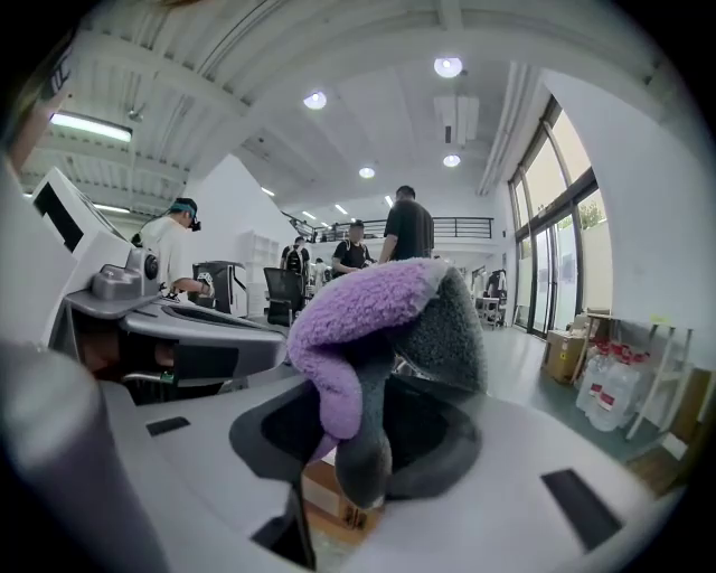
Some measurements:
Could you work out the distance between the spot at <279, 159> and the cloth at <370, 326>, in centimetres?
approximately 580.5 centimetres

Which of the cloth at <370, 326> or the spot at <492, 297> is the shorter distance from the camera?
the cloth at <370, 326>

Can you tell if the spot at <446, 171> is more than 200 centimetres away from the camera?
yes

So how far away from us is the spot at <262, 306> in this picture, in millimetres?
approximately 3497 millimetres

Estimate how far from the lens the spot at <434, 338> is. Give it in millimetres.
approximately 61 millimetres

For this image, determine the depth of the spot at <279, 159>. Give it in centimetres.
approximately 385.1 centimetres

